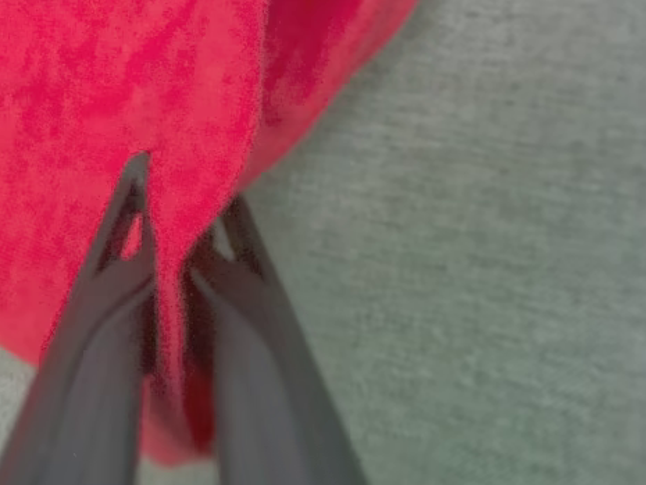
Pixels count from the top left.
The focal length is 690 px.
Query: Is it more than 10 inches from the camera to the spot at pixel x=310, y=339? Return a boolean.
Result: false
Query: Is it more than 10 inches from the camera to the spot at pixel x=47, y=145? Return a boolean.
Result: false
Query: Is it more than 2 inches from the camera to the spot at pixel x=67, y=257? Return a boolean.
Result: true
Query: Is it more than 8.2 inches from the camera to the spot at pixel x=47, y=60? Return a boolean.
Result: false
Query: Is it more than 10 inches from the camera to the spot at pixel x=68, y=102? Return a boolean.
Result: false
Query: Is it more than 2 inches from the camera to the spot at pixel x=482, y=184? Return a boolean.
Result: true
